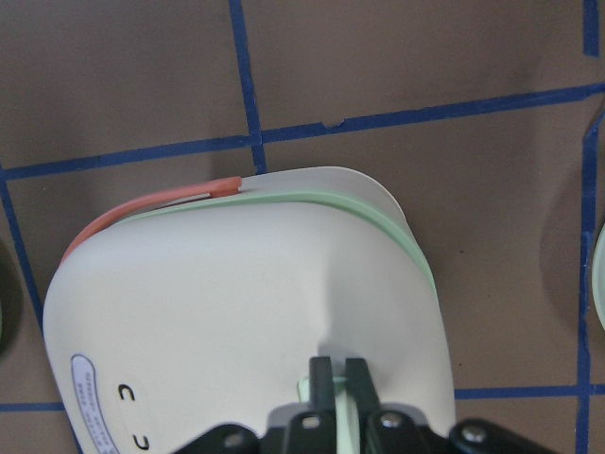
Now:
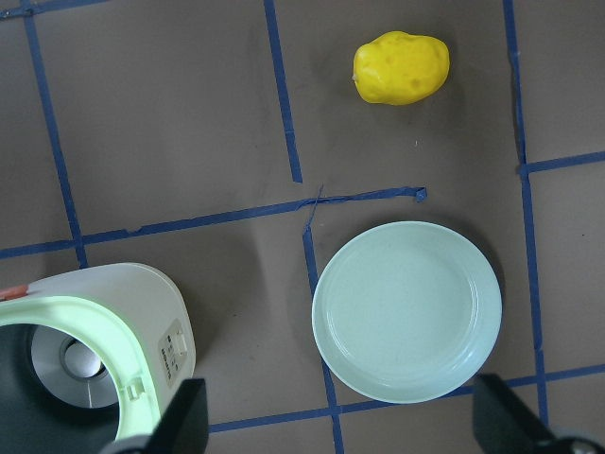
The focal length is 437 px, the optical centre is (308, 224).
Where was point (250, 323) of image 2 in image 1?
[484, 263]
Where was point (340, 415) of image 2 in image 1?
[592, 397]
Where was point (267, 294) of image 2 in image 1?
[514, 224]
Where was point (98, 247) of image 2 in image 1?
[282, 146]
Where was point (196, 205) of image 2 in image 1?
[427, 89]
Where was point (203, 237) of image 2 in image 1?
[432, 138]
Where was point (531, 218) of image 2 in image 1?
out of view
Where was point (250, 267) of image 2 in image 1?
[496, 184]
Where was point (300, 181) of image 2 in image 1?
[594, 53]
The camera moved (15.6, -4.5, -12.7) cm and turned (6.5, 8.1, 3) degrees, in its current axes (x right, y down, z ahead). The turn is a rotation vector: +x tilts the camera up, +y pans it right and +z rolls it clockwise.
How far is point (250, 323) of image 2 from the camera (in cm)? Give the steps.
Same point in image 1: (484, 263)
Lens distortion: small
With the camera's turn undone = (484, 263) rotated by (-6.5, -8.1, -3) degrees = (421, 303)
Parallax in x = 421 - 250 = 171 px
Pixels from centre = 421 - 308 = 113 px
Depth = (focal length × move right - pixels from centre × move ahead) / parallax = (437 × 15.6 - 113 × (-12.7)) / 171 = (6817.2 - (-1435.1)) / 171 = 8252.3 / 171 = 48.3 cm
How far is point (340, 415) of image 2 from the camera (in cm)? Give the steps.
Same point in image 1: (592, 397)
Lens distortion: small
With the camera's turn undone = (592, 397) rotated by (-6.5, -8.1, -3) degrees = (532, 427)
Parallax in x = 532 - 340 = 192 px
Pixels from centre = 532 - 308 = 224 px
Depth = (focal length × move right - pixels from centre × move ahead) / parallax = (437 × 15.6 - 224 × (-12.7)) / 192 = (6817.2 - (-2844.8)) / 192 = 9662 / 192 = 50.3 cm
